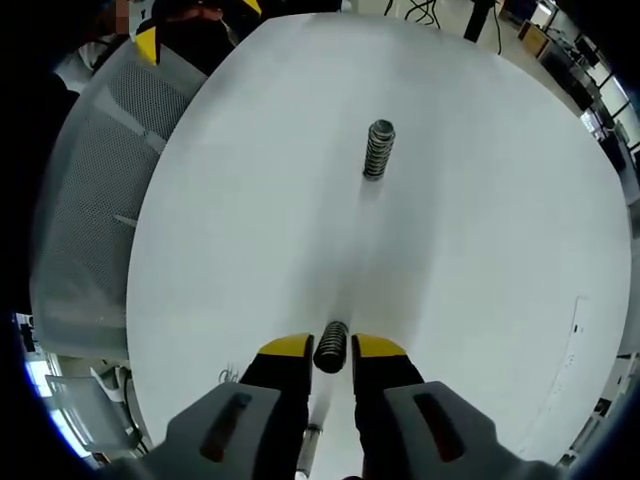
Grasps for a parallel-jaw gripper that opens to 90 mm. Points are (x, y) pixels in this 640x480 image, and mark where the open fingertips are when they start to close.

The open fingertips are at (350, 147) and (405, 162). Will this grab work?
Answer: Yes

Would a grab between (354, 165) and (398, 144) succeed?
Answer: Yes

